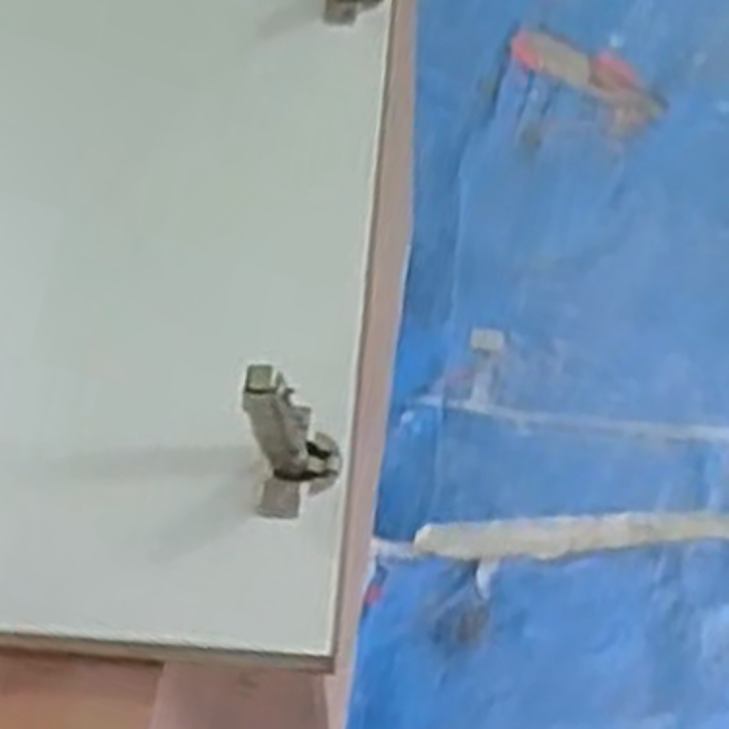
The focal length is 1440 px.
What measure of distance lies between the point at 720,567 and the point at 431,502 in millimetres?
312

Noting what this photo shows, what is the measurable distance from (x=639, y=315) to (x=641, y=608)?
15.00 inches

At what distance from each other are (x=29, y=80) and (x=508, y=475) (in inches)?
34.63

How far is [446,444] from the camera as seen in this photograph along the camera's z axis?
1.630 meters

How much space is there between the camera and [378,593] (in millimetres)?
1482

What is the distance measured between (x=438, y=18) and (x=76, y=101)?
1267 mm

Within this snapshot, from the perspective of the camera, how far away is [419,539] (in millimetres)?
1549

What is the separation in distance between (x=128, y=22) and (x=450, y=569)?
0.788m

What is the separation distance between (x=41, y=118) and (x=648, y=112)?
1.234 metres

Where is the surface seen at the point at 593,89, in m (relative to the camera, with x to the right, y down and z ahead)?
(0.311, -0.375, 1.979)

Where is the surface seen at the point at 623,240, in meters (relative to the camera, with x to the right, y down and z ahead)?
(0.321, -0.155, 1.806)

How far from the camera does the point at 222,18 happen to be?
0.898 m

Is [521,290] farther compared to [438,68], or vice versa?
[438,68]

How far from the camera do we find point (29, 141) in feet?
2.824

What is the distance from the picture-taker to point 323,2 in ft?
2.925

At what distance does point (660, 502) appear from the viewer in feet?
5.258

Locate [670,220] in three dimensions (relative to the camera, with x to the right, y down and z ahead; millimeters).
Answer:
(381, -180, 1820)

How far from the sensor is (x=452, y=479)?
1610 mm

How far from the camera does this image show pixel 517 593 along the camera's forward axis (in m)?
1.516
